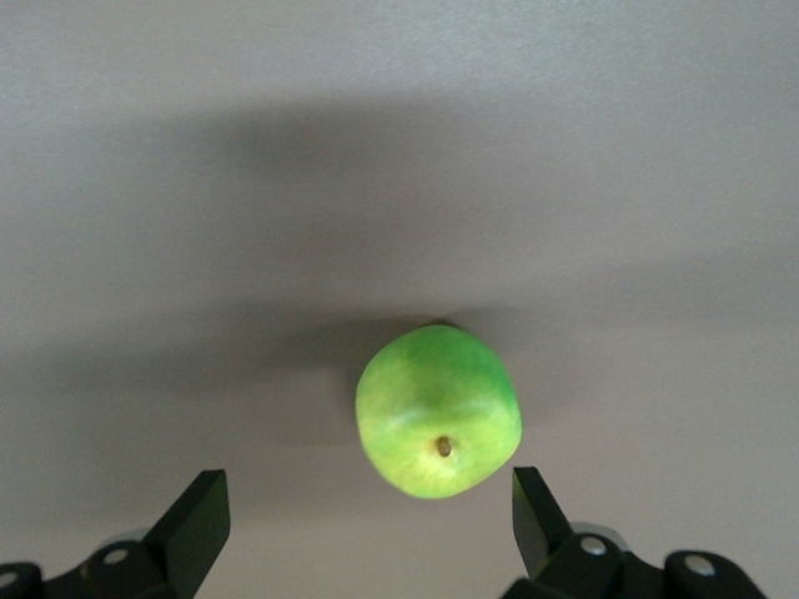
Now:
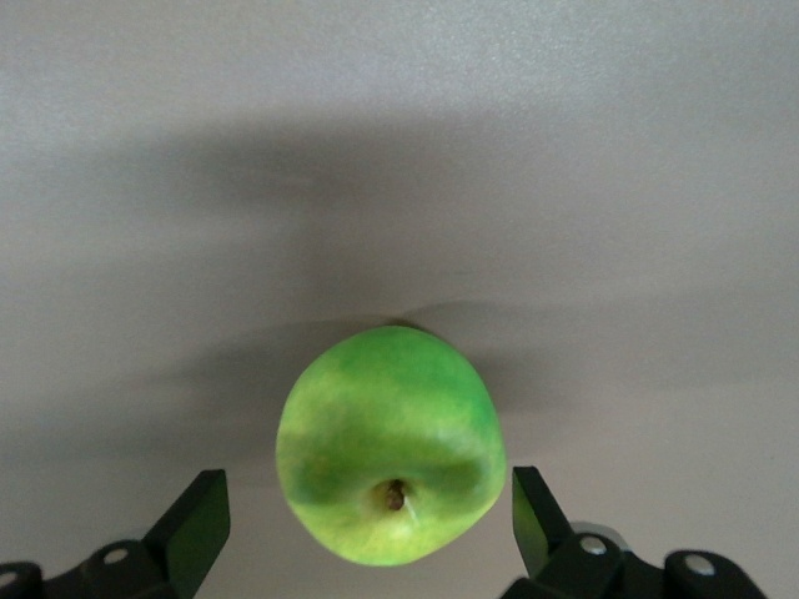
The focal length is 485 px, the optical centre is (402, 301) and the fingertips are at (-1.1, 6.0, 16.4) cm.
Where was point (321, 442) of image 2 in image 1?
[396, 407]
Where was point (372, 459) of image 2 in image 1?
[432, 420]
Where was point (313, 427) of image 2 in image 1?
[391, 397]
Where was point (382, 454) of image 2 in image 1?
[440, 417]
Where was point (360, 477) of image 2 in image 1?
[422, 433]
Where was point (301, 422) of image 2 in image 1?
[380, 393]
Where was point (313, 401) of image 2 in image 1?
[389, 379]
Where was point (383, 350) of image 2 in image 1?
[438, 344]
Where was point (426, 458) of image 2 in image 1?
[469, 420]
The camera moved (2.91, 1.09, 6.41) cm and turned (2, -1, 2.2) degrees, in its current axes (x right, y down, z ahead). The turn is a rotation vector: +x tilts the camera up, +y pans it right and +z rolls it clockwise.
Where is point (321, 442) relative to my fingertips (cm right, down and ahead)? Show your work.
In image 1: (396, 407)
Lens distortion: small
With the camera's turn undone = (396, 407) rotated by (-2, 1, -2.2) degrees = (409, 425)
Parallax in x = 409 - 321 = 88 px
Pixels from centre = 409 - 402 = 7 px
Depth = (focal length · move right - pixels from centre · move ahead) / parallax = (485 · 2.91 - 7 · 6.41) / 88 = (1411.35 - 44.87) / 88 = 1366.48 / 88 = 15.5 cm
Right of the camera = (x - centre x) · depth / focal length = (321 - 402) · 15.5 / 485 = -2.6 cm
Down from the camera = (y - centre y) · depth / focal length = (442 - 301) · 15.5 / 485 = 4.5 cm
Offset = (right, down, depth) - fingertips = (-2.6, 4.5, 15.5) - (-1.1, 6.0, 16.4) = (-1.5, -1.5, -0.9) cm
Between the fingers? maybe
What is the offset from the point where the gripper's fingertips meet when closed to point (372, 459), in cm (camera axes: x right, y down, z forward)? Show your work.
In image 1: (432, 420)
Lens distortion: small
With the camera's turn undone = (432, 420) rotated by (-2, 1, -2.2) degrees = (446, 437)
Parallax in x = 446 - 372 = 74 px
Pixels from centre = 446 - 402 = 44 px
Depth = (focal length · move right - pixels from centre · move ahead) / parallax = (485 · 2.91 - 44 · 6.41) / 74 = (1411.35 - 282.04) / 74 = 1129.31 / 74 = 15.3 cm
Right of the camera = (x - centre x) · depth / focal length = (372 - 402) · 15.3 / 485 = -0.9 cm
Down from the camera = (y - centre y) · depth / focal length = (459 - 301) · 15.3 / 485 = 5.0 cm
Offset = (right, down, depth) - fingertips = (-0.9, 5.0, 15.3) - (-1.1, 6.0, 16.4) = (0.2, -1.0, -1.1) cm
Between the fingers? maybe
